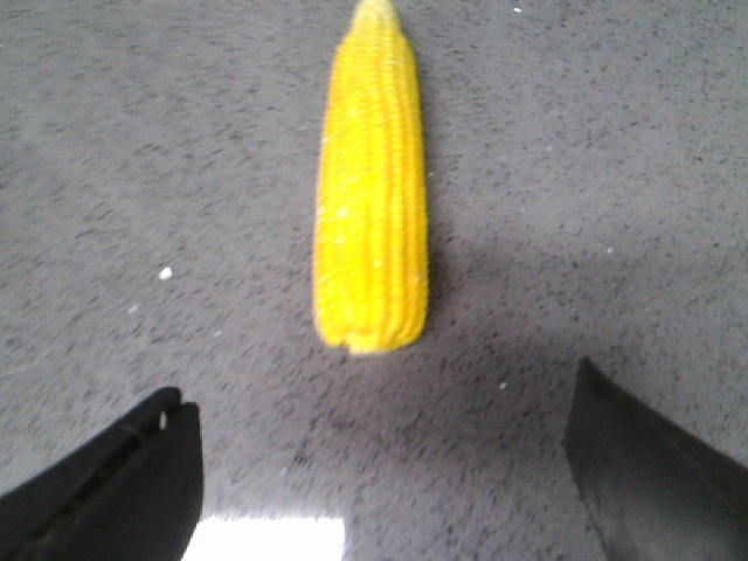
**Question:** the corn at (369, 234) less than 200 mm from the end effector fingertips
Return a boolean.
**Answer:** true

